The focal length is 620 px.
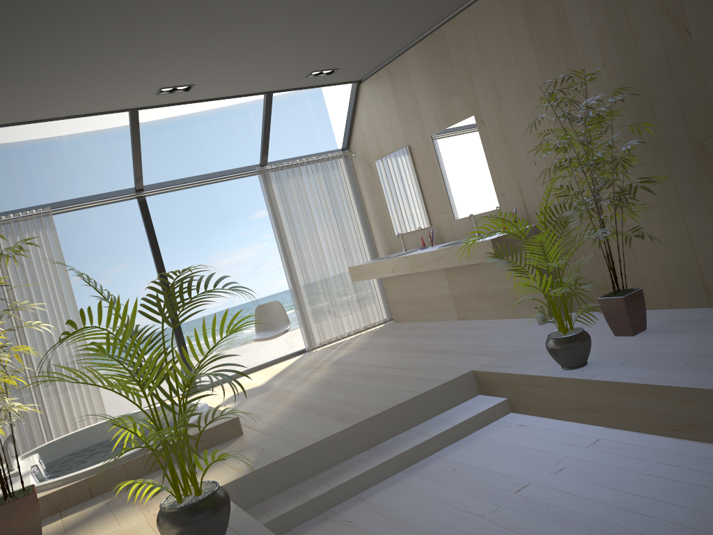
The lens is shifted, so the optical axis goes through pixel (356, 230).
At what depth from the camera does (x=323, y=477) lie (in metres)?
3.45

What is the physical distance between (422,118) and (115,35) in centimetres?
309

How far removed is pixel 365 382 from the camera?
15.4 feet

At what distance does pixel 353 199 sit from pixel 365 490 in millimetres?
4298

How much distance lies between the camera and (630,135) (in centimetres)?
428

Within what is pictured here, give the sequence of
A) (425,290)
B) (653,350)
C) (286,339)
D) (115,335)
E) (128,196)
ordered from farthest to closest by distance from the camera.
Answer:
(286,339), (425,290), (128,196), (653,350), (115,335)

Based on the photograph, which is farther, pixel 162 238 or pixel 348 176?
pixel 162 238

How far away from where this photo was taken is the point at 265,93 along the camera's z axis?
6.30 m

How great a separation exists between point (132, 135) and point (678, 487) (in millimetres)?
5116

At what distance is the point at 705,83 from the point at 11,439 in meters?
5.13

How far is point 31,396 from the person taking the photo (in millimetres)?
5366

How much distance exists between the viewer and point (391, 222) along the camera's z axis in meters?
7.01

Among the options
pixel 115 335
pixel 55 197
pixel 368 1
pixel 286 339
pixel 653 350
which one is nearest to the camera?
pixel 115 335

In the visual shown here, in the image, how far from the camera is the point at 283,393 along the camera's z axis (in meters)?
5.06

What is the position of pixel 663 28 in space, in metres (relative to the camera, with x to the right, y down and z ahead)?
(1.95, -1.28, 3.92)

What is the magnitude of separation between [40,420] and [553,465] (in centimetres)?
445

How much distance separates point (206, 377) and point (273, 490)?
532 inches

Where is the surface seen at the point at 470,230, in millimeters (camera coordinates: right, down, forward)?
(1092, -3, 5912)

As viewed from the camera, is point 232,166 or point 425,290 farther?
point 232,166

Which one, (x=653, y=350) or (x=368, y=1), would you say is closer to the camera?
(x=653, y=350)

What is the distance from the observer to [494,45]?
202 inches

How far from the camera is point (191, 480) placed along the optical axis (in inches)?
99.0

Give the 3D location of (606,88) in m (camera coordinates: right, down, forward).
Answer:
(1.77, -1.00, 4.36)
